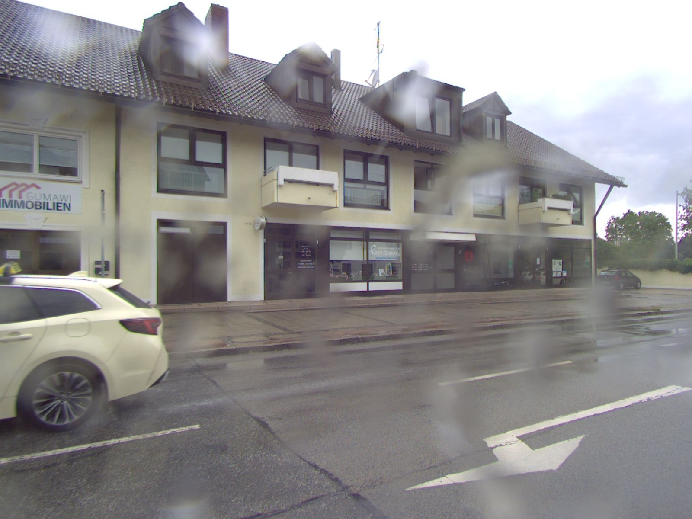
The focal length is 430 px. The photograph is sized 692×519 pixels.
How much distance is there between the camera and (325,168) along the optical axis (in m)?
14.6

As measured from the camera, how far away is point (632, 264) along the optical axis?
3426cm

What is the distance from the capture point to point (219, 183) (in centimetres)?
1420

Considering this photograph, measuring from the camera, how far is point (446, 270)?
64.7ft

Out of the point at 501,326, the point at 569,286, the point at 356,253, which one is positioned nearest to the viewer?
the point at 501,326

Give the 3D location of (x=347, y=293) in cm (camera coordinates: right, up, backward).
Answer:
(7, -125, -1649)

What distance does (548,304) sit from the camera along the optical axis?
54.3 ft

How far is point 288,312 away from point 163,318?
828cm

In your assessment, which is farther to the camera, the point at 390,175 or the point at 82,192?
the point at 390,175

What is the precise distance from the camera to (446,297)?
17.2m

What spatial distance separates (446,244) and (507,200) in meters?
4.44

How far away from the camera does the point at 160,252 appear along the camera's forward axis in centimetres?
1319

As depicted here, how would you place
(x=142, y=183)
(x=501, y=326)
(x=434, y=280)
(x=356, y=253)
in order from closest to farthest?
(x=501, y=326) → (x=142, y=183) → (x=356, y=253) → (x=434, y=280)

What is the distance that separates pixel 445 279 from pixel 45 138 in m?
15.9

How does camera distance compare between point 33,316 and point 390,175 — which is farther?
point 390,175

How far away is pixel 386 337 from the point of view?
9.63 metres

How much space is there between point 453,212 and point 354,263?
5181mm

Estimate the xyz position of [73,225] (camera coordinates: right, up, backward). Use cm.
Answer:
(-780, 93, -1196)

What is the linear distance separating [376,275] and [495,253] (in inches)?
642

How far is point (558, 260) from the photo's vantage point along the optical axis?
2646 cm

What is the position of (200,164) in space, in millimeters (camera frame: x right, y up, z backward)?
(-4782, 2998, -13889)

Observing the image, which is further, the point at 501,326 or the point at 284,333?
the point at 501,326

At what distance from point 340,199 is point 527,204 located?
10.2 meters
